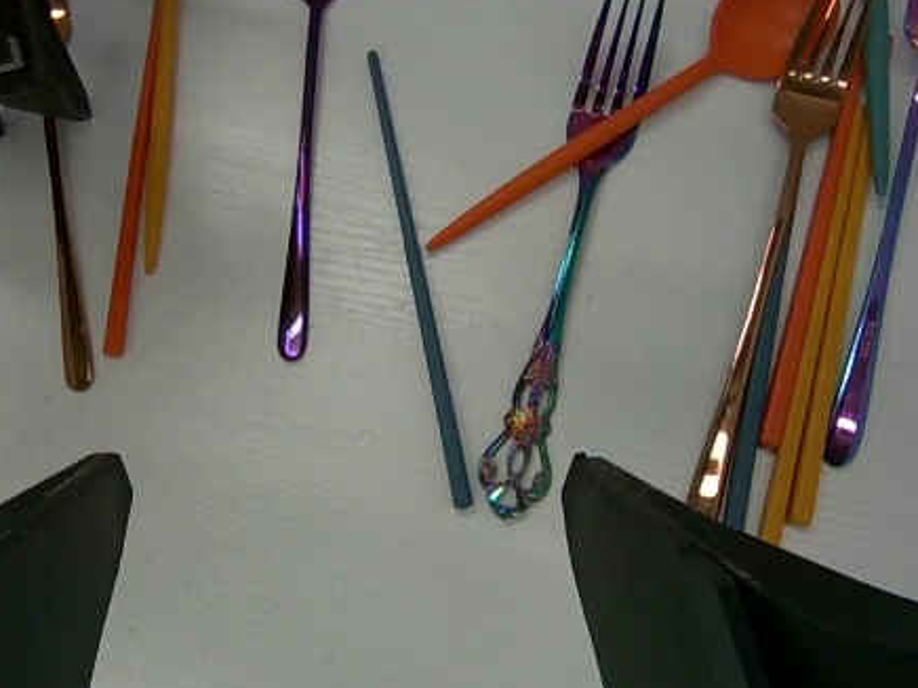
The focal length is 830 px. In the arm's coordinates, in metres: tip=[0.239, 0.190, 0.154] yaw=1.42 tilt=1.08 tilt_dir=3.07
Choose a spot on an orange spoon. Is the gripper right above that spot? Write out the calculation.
Orange spoon: at (769, 22)
Spot straight below the gripper: (412, 511)
Offset right in the image ≈ 0.138 m
Offset up in the image ≈ 0.178 m
Image right, in the arm's axes = (cos(yaw), sin(yaw)) = (cos(1.42), sin(1.42)) = (0.150, 0.989)
Image up, in the arm's axes = (-sin(yaw), cos(yaw)) = (-0.989, 0.150)
Move = offset right * image right + offset up * image up = 0.138 * (0.150, 0.989) + 0.178 * (-0.989, 0.150) = (-0.155, 0.163) m
Target = tip + move = (0.239, 0.190) + (-0.155, 0.163) = (0.084, 0.353) m
Length of the move = sqrt((-0.155)^2 + 0.163^2) = 0.225 m
Lined up (within 0.02 m)? 0.225 >= 0.02, so no
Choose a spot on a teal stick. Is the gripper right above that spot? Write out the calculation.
Teal stick: at (420, 278)
Spot straight below the gripper: (412, 511)
Offset right in the image ≈ 0.004 m
Offset up in the image ≈ 0.086 m
Image right, in the arm's axes = (cos(yaw), sin(yaw)) = (cos(1.42), sin(1.42)) = (0.150, 0.989)
Image up, in the arm's axes = (-sin(yaw), cos(yaw)) = (-0.989, 0.150)
Move = offset right * image right + offset up * image up = 0.004 * (0.150, 0.989) + 0.086 * (-0.989, 0.150) = (-0.084, 0.017) m
Target = tip + move = (0.239, 0.190) + (-0.084, 0.017) = (0.155, 0.207) m
Length of the move = sqrt((-0.084)^2 + 0.017^2) = 0.086 m
Lined up (within 0.02 m)? 0.086 >= 0.02, so no
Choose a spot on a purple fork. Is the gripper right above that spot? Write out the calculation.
Purple fork: at (310, 68)
Spot straight below the gripper: (412, 511)
Offset right in the image ≈ -0.037 m
Offset up in the image ≈ 0.177 m
Image right, in the arm's axes = (cos(yaw), sin(yaw)) = (cos(1.42), sin(1.42)) = (0.150, 0.989)
Image up, in the arm's axes = (-sin(yaw), cos(yaw)) = (-0.989, 0.150)
Move = offset right * image right + offset up * image up = -0.037 * (0.150, 0.989) + 0.177 * (-0.989, 0.150) = (-0.181, -0.010) m
Target = tip + move = (0.239, 0.190) + (-0.181, -0.010) = (0.058, 0.180) m
Length of the move = sqrt((-0.181)^2 + (-0.010)^2) = 0.181 m
Lined up (within 0.02 m)? 0.181 >= 0.02, so no
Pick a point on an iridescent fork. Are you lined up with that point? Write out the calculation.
Iridescent fork: at (577, 217)
Spot straight below the gripper: (412, 511)
Offset right in the image ≈ 0.064 m
Offset up in the image ≈ 0.106 m
Image right, in the arm's axes = (cos(yaw), sin(yaw)) = (cos(1.42), sin(1.42)) = (0.150, 0.989)
Image up, in the arm's axes = (-sin(yaw), cos(yaw)) = (-0.989, 0.150)
Move = offset right * image right + offset up * image up = 0.064 * (0.150, 0.989) + 0.106 * (-0.989, 0.150) = (-0.095, 0.079) m
Target = tip + move = (0.239, 0.190) + (-0.095, 0.079) = (0.144, 0.269) m
Length of the move = sqrt((-0.095)^2 + 0.079^2) = 0.124 m
Lined up (within 0.02 m)? 0.124 >= 0.02, so no
